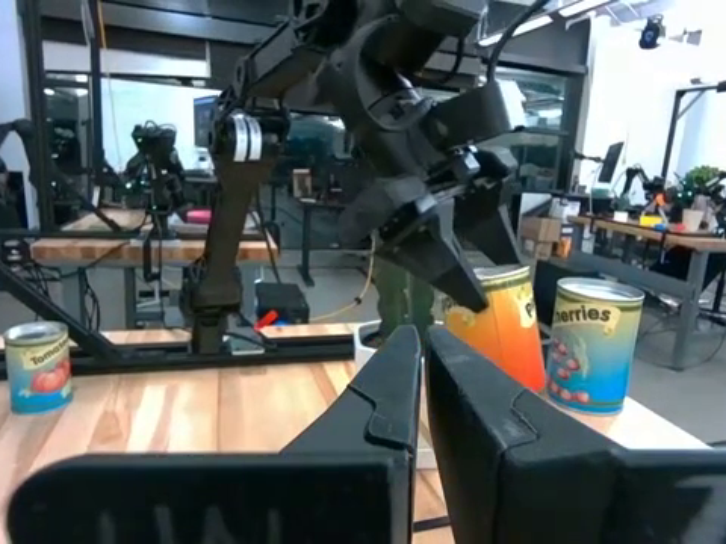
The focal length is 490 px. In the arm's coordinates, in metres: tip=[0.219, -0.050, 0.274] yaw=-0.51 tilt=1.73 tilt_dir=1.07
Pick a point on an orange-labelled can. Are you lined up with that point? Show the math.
Orange-labelled can: pixel (499, 331)
Going straight down, the gripper lands: below the picture
Gap right in the picture ≈ 0.071 m
Gap up in the picture ≈ 0.211 m
Picture right, in the arm's axes = (cos(yaw), sin(yaw)) = (cos(-0.51), sin(-0.51)) = (0.873, -0.488)
Picture up, in the arm's axes = (-sin(yaw), cos(yaw)) = (0.488, 0.873)
Move = gap right × picture right + gap up × picture up = 0.071 × (0.873, -0.488) + 0.211 × (0.488, 0.873) = (0.165, 0.150) m
Target = tip + move = (0.219, -0.050) + (0.165, 0.150) = (0.384, 0.100) m
Distance to move = √(0.165² + 0.150²) = 0.223 m
Lined up (within 0.02 m)? 0.223 ≥ 0.02, so no
